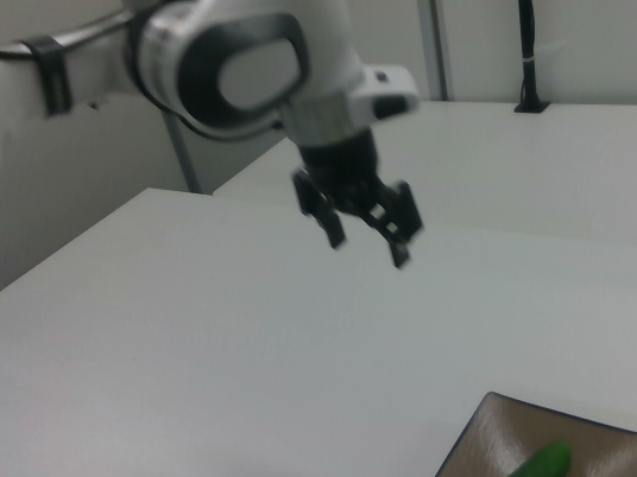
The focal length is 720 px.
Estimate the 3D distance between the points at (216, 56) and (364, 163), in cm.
19.5
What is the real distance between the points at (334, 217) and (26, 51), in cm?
34.8
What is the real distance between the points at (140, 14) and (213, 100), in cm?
11.7
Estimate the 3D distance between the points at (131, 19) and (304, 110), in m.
0.162
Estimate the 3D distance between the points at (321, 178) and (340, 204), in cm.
6.1
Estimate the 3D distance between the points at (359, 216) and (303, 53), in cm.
19.3
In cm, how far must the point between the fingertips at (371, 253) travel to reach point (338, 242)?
4.4
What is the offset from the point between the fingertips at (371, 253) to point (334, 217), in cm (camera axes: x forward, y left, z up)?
0.5, 4.1, 4.0
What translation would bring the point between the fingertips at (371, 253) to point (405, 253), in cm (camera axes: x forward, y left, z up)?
-4.7, -3.6, 0.0
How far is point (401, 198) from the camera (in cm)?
69.8
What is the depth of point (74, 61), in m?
0.590
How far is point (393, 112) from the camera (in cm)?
66.0
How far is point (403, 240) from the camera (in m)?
0.719
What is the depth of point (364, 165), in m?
0.691
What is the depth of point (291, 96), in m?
0.630
